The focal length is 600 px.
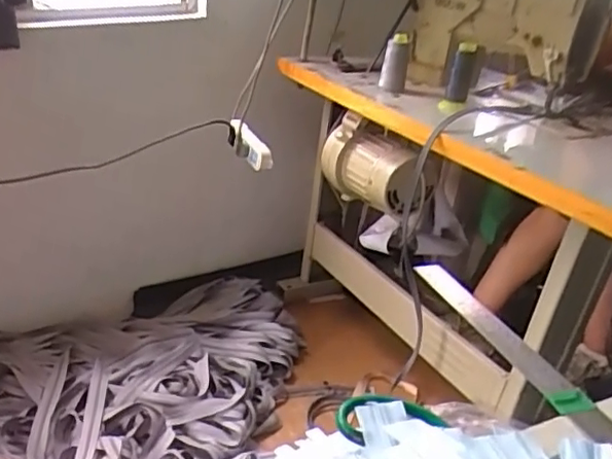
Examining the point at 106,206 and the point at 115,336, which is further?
the point at 115,336

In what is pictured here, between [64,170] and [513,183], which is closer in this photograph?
[513,183]

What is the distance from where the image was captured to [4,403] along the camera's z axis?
4.078 ft

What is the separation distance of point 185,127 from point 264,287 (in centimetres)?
55.1

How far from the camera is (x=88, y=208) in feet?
4.482

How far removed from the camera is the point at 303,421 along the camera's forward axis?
1408mm

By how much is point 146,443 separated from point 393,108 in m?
0.939

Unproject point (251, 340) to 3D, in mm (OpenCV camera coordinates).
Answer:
(-142, 284, 1529)

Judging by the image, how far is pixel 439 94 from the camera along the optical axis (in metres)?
1.455

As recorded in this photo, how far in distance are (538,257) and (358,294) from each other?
0.468 metres

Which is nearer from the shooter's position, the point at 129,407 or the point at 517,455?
the point at 517,455

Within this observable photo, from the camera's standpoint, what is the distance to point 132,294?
5.344 ft

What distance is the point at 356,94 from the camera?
1483 mm

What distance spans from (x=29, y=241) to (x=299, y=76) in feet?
2.633

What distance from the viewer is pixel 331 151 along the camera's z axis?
1.467 meters

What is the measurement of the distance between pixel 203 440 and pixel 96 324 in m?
0.483

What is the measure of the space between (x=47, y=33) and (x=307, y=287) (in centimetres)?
98.6

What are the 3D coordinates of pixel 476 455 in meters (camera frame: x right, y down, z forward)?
(0.100, 0.135, 0.371)

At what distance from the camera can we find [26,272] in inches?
60.98

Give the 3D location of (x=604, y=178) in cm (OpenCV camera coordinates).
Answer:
(60.5, -10.1, 135.4)

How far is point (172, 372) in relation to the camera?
53.05 inches

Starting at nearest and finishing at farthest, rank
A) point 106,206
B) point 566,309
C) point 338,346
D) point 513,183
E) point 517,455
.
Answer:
point 517,455, point 513,183, point 566,309, point 106,206, point 338,346

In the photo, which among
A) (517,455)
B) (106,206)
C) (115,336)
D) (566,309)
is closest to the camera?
(517,455)
